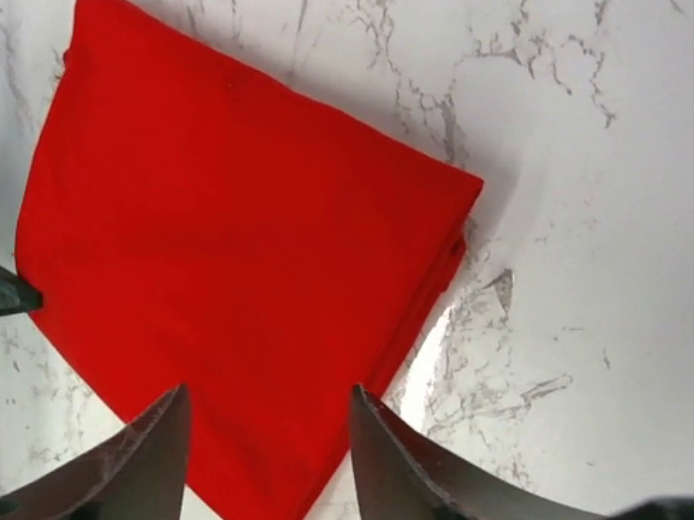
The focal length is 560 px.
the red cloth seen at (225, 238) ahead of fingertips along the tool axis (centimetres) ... 11
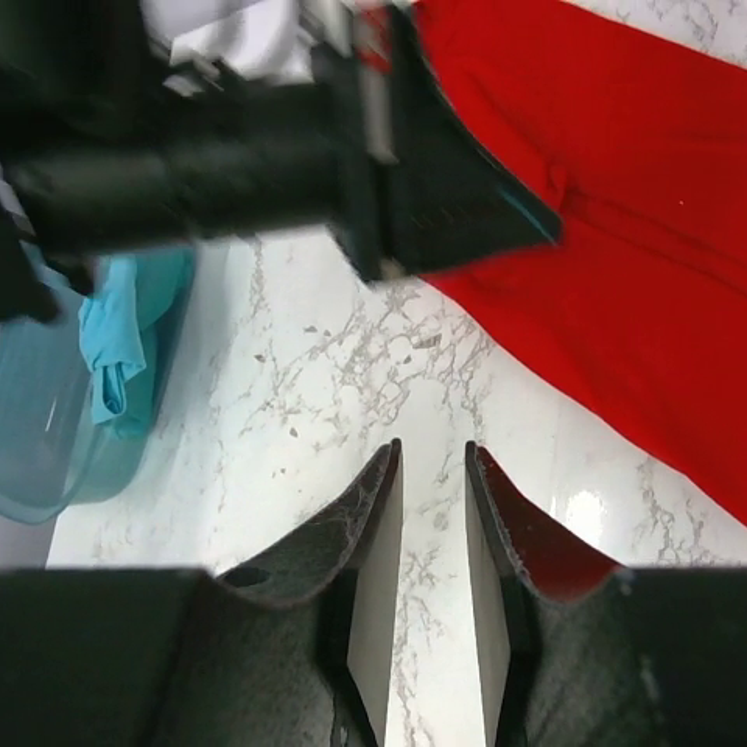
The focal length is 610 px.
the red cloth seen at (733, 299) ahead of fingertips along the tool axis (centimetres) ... 18
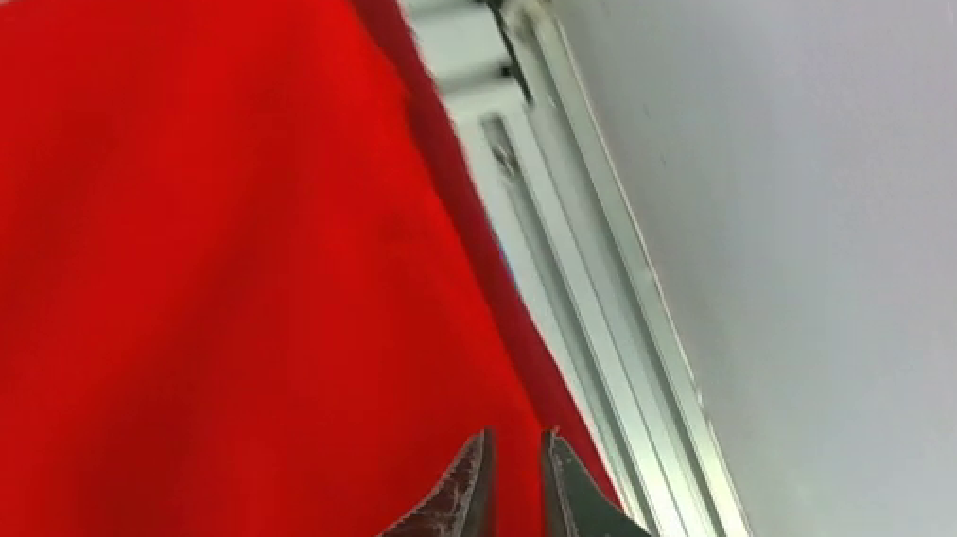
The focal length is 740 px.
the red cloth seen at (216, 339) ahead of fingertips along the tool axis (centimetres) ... 2
